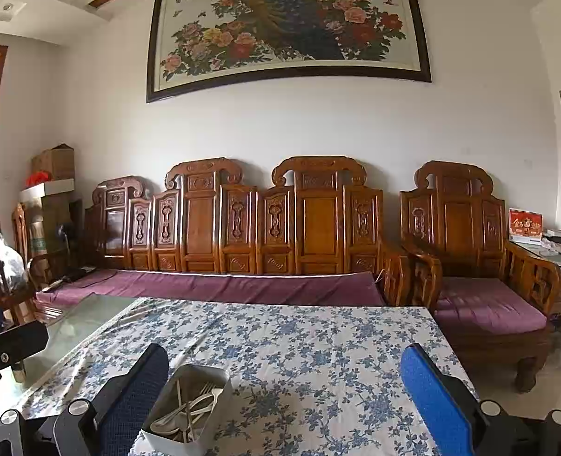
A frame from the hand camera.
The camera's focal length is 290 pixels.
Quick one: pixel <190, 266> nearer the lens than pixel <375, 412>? no
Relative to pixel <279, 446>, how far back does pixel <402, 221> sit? 1.11 m
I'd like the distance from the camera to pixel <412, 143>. 1.49 m
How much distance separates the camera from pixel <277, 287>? 1.36 m
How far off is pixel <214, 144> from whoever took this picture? 1.70 m
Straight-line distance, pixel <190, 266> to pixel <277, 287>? 0.64 m
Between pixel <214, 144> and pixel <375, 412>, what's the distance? 1.64 m
